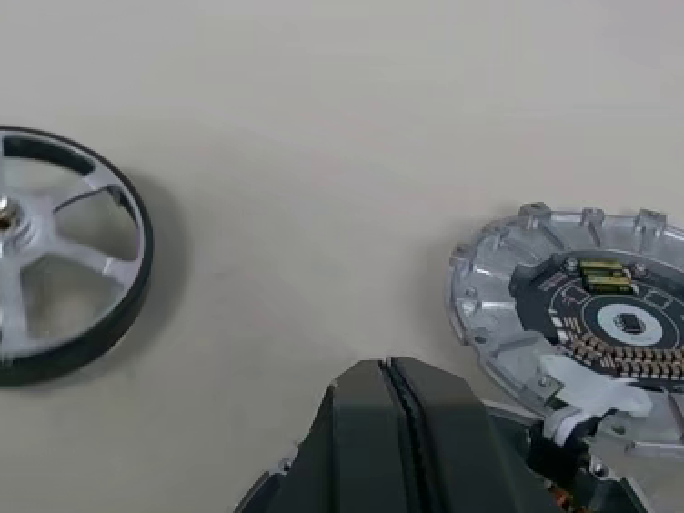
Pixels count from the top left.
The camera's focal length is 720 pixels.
how far past the spot at <592, 392> is the spot at <490, 259>, depth-wise
Use meters.
0.036 m
how far past the spot at <650, 417> is the spot at <644, 266>, depth-wise
Use meters.
0.045 m
how far past the spot at <561, 393> is the spot at <668, 208>, depth-wise
Use meters.
0.054 m
How far into the scene is the spot at <672, 404>, counting from the camera? Use meters.
0.153 m
Tell me how far it is between the spot at <592, 392> and the spot at <650, 417>. Use meters.
0.012 m
